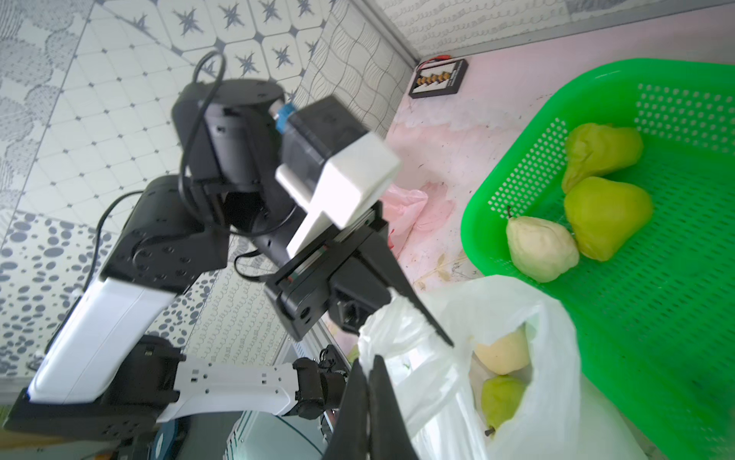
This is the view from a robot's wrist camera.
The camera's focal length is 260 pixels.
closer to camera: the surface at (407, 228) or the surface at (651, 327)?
surface at (651, 327)
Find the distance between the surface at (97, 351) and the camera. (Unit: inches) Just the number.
9.0
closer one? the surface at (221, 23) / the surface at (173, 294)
surface at (173, 294)
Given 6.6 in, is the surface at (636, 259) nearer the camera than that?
nope
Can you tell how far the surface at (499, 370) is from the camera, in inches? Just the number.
12.8
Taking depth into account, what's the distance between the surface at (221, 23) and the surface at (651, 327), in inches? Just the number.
31.0
